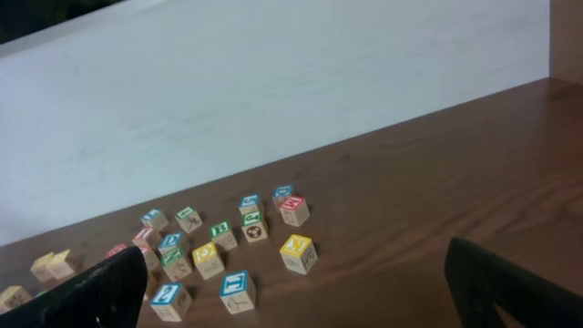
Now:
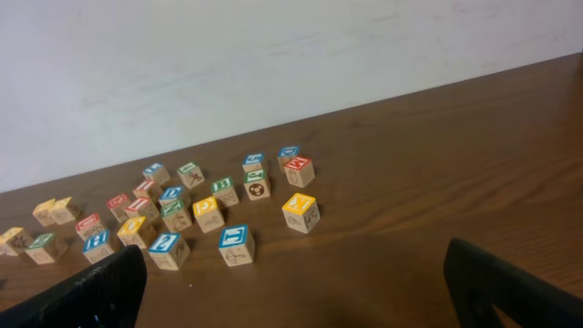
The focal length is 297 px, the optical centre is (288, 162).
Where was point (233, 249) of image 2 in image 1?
[235, 296]
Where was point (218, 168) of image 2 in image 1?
[215, 209]
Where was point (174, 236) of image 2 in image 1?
[175, 286]
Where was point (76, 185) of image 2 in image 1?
[74, 235]
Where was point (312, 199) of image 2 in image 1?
[308, 240]
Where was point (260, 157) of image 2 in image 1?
[255, 198]
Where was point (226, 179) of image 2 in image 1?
[224, 223]
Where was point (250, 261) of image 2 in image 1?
[251, 307]
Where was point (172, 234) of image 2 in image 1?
[173, 284]
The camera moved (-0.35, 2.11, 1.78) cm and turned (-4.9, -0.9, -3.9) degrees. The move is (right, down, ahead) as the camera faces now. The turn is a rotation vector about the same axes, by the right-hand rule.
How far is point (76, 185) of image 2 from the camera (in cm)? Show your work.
In image 1: (74, 235)
Lens distortion: small
Corrected for the turn = (74, 235) rotated by (4.9, 0.9, 3.9) degrees = (81, 194)
Disparity in y = 194 − 185 = 9 px, too small to triangulate
Depth ≈ 62.2 cm
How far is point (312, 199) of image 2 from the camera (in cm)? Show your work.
In image 1: (308, 240)
Lens distortion: small
Corrected for the turn = (308, 240) rotated by (4.9, 0.9, 3.9) degrees = (308, 215)
Disparity in y = 215 − 199 = 16 px
Pixels from centre = 215 − 162 = 53 px
Depth = (focal length × move down − pixels from centre × move ahead) ÷ disparity = (297 × 2.11 − 53 × 1.78) ÷ 16 = (626.67 − 94.34) ÷ 16 = 532.33 ÷ 16 = 33.3 cm
